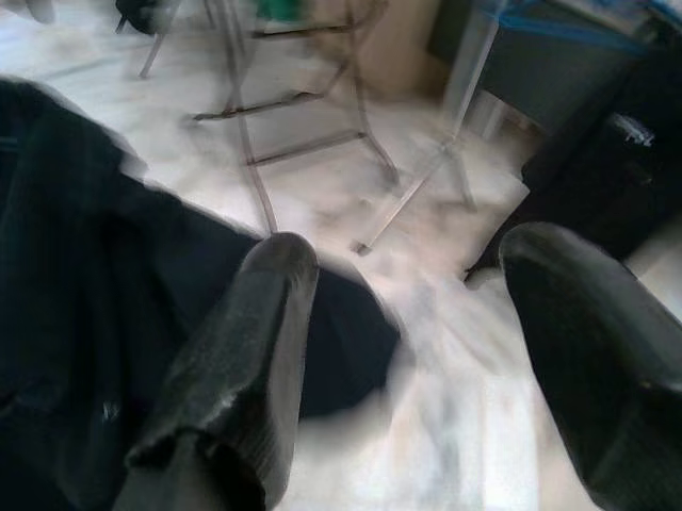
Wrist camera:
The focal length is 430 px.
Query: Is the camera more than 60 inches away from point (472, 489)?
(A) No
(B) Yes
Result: A
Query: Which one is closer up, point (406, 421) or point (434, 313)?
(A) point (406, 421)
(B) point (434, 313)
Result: A
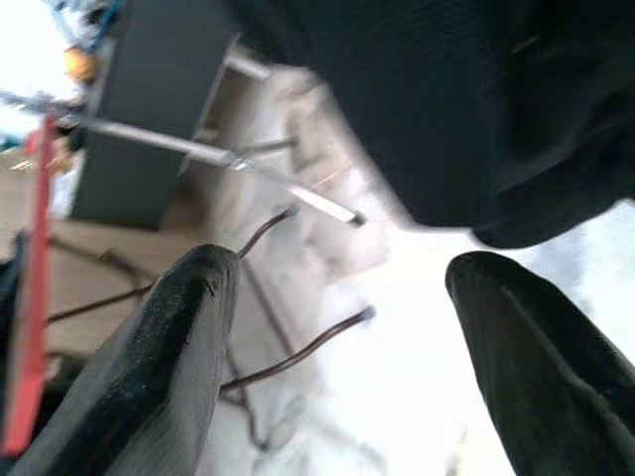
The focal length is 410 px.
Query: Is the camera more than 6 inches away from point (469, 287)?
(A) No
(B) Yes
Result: A
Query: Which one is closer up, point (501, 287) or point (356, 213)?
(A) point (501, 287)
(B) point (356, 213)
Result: A
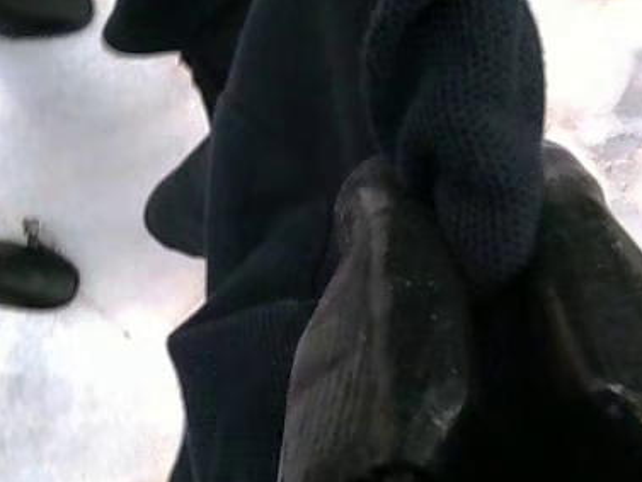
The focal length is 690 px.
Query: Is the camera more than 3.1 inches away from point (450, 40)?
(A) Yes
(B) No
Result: B
